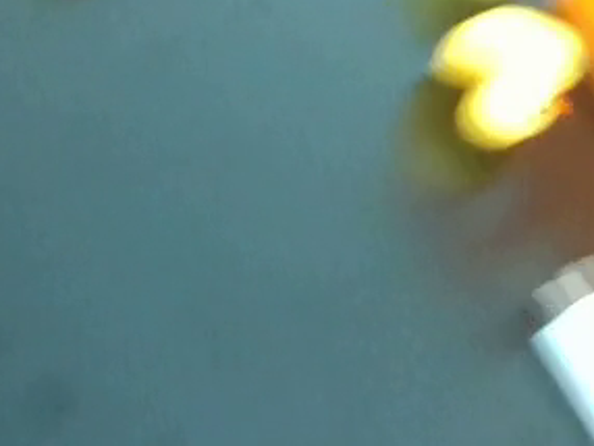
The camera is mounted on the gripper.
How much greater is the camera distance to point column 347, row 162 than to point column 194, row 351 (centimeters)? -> ~8.8 centimeters
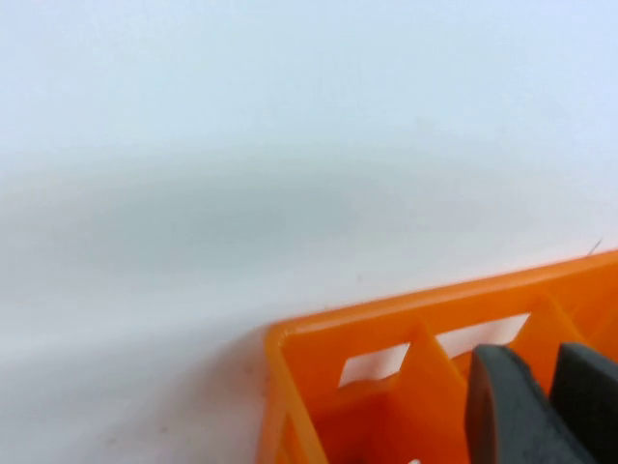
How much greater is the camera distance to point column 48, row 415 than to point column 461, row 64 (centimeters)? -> ~5.2 centimeters
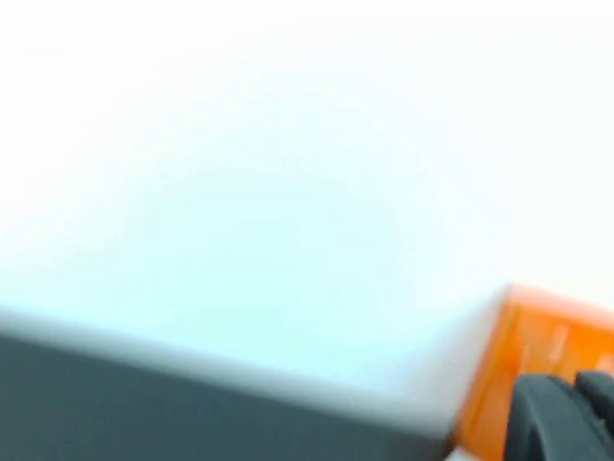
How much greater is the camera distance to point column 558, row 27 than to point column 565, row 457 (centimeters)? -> ~49.6 centimeters
